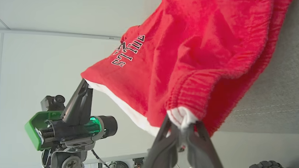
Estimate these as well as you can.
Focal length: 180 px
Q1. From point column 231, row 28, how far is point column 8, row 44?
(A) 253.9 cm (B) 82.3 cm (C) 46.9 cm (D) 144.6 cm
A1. D

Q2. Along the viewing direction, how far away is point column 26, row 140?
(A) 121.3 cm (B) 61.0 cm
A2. A

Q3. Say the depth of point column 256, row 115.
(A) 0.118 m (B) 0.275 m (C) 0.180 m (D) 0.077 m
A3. C

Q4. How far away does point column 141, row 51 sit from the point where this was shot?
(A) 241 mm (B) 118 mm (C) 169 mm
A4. A

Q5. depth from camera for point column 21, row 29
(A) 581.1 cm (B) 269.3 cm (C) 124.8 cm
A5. C

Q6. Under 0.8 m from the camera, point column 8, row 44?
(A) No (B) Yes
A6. A

